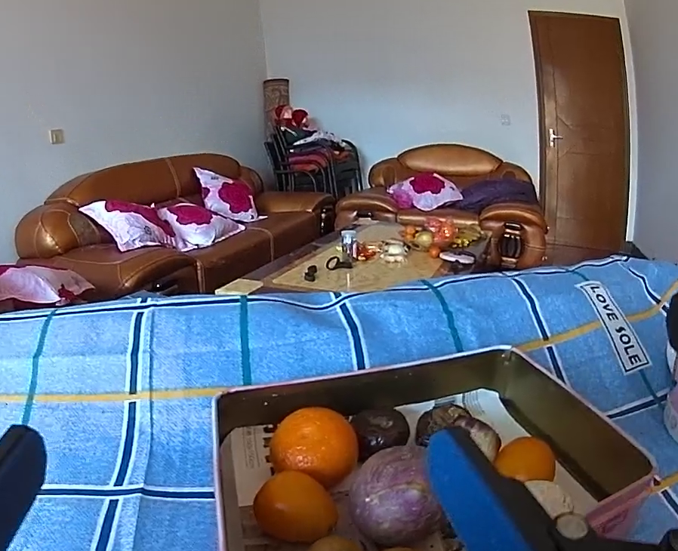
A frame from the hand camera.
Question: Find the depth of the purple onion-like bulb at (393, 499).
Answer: About 0.17m

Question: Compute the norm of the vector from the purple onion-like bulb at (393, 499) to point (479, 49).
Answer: About 4.28m

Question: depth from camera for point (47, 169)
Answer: About 2.20m

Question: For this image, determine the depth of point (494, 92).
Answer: About 3.73m

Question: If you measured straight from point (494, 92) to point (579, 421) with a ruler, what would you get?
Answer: About 4.10m

